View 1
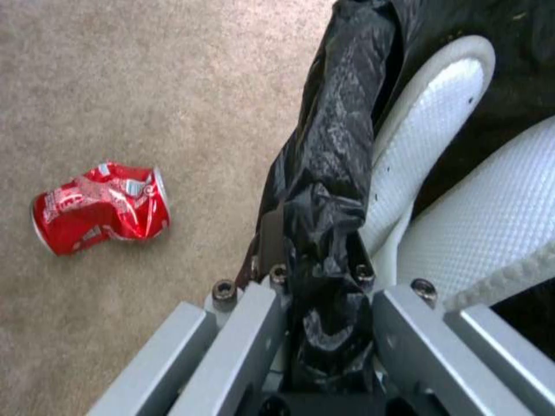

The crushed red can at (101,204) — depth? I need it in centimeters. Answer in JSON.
{"result_cm": 30.0}
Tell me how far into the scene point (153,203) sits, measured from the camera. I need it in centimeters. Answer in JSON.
{"result_cm": 31.6}
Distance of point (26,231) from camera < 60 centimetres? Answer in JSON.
{"result": true}
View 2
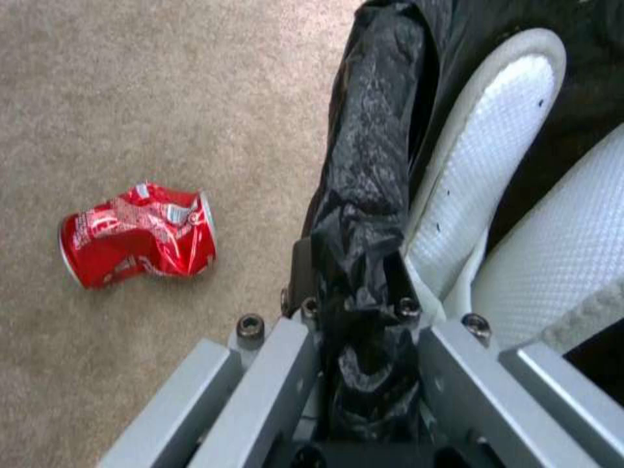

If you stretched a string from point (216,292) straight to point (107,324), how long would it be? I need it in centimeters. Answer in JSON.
{"result_cm": 10.4}
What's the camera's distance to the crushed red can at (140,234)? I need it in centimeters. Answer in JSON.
{"result_cm": 28.9}
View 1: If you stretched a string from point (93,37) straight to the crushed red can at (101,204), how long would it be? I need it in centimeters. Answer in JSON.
{"result_cm": 23.6}
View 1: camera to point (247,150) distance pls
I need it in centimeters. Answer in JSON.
{"result_cm": 40.9}
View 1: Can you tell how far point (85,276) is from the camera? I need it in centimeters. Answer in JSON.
{"result_cm": 32.3}
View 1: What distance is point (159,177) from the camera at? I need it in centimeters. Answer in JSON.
{"result_cm": 32.2}
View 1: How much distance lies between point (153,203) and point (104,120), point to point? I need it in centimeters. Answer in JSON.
{"result_cm": 14.4}
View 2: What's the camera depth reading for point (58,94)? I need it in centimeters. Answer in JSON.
{"result_cm": 37.0}
